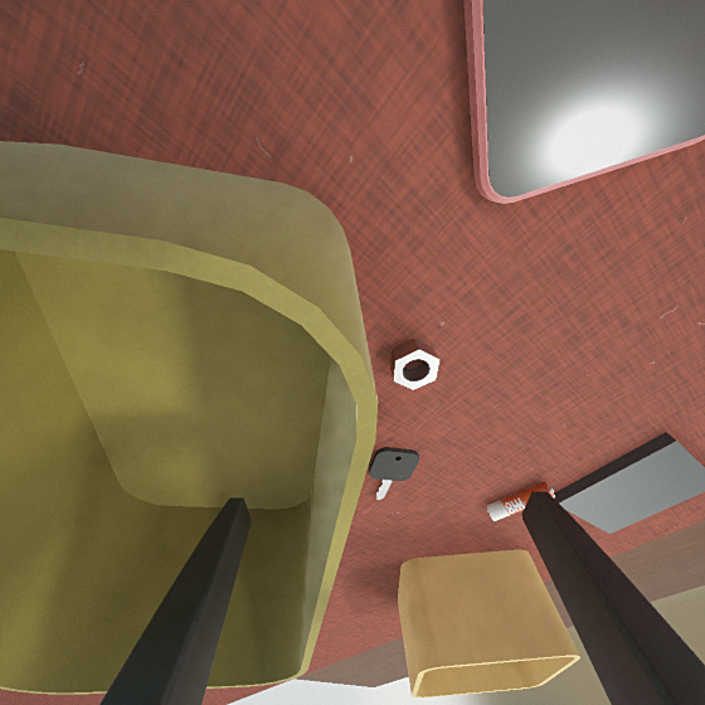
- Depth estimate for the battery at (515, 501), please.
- 8.0 in
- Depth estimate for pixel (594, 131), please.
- 3.5 in
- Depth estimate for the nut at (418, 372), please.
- 5.5 in
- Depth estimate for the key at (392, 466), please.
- 7.1 in
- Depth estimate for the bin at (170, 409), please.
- 5.7 in
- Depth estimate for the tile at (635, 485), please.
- 7.9 in
